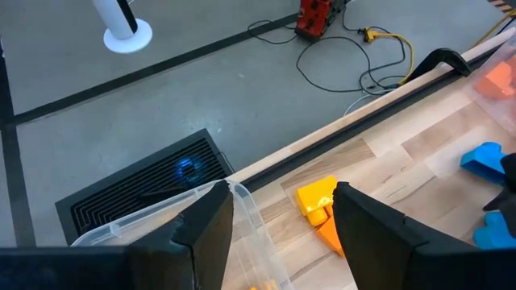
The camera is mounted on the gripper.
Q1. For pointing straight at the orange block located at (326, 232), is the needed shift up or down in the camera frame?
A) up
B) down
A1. B

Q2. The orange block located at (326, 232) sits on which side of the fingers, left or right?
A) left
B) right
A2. B

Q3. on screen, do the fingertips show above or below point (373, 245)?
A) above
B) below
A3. A

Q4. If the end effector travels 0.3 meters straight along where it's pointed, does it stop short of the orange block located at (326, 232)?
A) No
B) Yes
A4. A

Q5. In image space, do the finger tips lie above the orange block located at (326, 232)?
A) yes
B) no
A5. A

